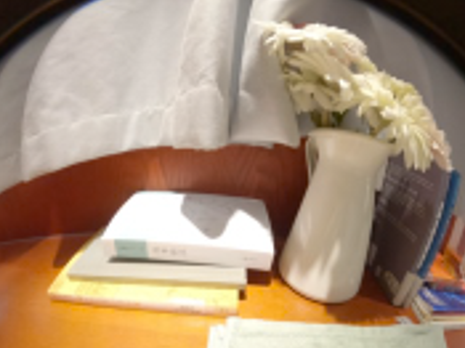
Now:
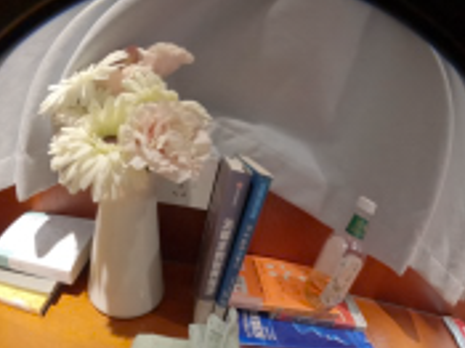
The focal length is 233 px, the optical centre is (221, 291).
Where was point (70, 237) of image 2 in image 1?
[241, 215]
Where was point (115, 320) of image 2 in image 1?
[330, 305]
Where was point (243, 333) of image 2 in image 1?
[430, 303]
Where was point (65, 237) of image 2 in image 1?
[233, 215]
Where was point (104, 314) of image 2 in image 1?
[316, 301]
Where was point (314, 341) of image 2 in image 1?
[459, 305]
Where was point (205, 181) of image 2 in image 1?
hidden
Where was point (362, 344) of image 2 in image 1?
out of view
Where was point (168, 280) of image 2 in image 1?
hidden
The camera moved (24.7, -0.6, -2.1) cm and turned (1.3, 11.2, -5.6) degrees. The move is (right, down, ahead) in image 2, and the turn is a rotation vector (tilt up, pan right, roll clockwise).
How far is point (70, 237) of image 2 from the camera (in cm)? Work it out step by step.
Match in image 1: (241, 215)
Lens distortion: too large to triangulate
Depth by eye ≈ 34.5 cm
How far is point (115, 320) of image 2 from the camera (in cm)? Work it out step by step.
Match in image 1: (330, 305)
Lens distortion: too large to triangulate
Depth by eye ≈ 32.9 cm
